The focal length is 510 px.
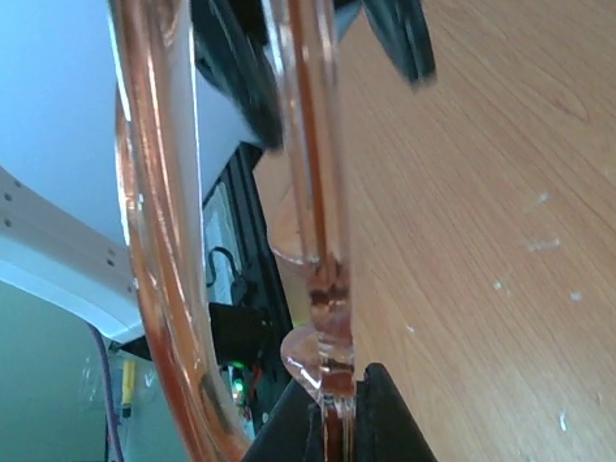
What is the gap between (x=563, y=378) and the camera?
0.922ft

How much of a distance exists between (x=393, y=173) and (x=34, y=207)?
28.0cm

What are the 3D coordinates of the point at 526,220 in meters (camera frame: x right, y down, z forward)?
(0.141, -0.007, 0.322)

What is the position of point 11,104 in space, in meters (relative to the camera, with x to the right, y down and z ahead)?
(-0.357, -0.152, 0.621)

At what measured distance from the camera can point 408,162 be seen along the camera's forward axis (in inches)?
16.92

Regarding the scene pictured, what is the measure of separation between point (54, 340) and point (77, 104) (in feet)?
1.597

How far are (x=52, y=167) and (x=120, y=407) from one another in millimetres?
411

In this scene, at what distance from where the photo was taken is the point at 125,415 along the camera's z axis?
2.808 ft

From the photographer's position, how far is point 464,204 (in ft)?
1.209

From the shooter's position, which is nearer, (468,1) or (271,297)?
(468,1)

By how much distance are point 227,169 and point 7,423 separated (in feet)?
2.694

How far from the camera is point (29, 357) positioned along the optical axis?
96.0 cm

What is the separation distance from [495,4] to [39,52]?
0.495 metres

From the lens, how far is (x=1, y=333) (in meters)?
0.890

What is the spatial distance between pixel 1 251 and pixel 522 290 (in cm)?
33.9

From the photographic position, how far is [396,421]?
0.228 ft

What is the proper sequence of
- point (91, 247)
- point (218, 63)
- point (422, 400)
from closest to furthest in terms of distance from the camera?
point (218, 63) < point (422, 400) < point (91, 247)

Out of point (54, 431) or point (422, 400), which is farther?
point (54, 431)

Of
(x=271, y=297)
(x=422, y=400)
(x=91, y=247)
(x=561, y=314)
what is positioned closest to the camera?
(x=561, y=314)

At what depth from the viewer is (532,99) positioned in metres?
0.338

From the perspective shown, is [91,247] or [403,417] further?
[91,247]

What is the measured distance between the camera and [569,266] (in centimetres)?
29.1

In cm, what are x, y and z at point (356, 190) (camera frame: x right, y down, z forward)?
(4.6, -3.9, 48.4)
